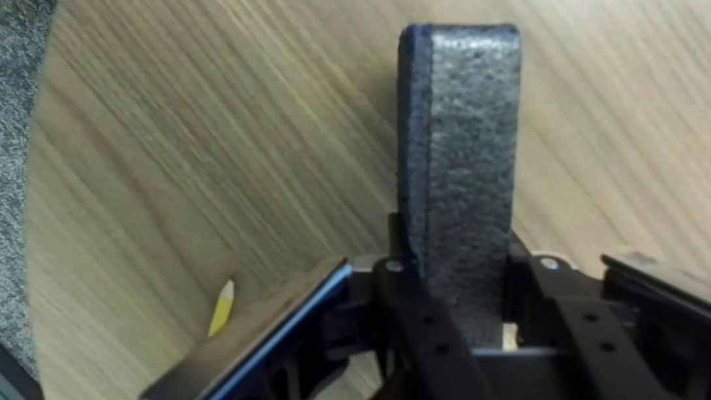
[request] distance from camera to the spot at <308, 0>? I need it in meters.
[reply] 0.214 m
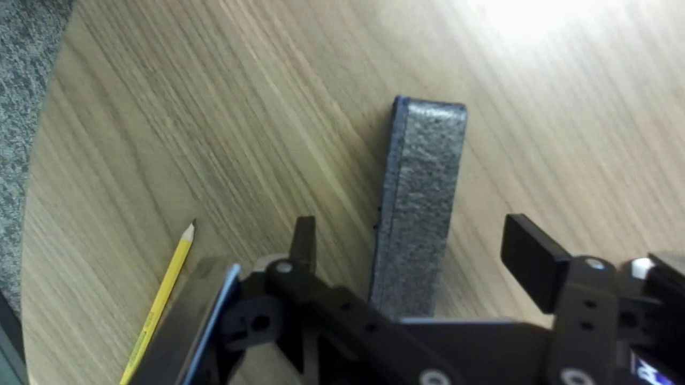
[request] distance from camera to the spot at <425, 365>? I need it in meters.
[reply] 0.072 m
